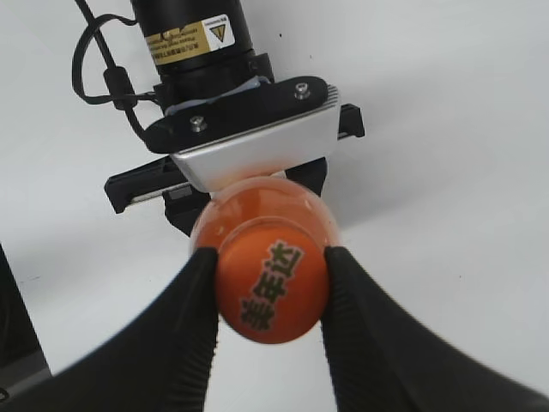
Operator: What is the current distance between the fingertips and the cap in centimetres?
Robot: approx. 1.7 cm
